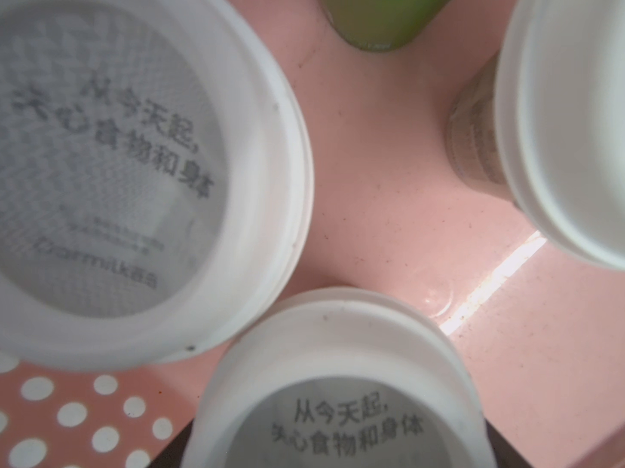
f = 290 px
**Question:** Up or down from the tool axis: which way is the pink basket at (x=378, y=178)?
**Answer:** Up.

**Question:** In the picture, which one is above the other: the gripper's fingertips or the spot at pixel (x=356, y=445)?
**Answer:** The gripper's fingertips.

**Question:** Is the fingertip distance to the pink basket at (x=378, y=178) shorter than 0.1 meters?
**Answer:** Yep.

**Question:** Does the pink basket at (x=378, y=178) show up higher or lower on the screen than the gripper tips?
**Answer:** Higher.

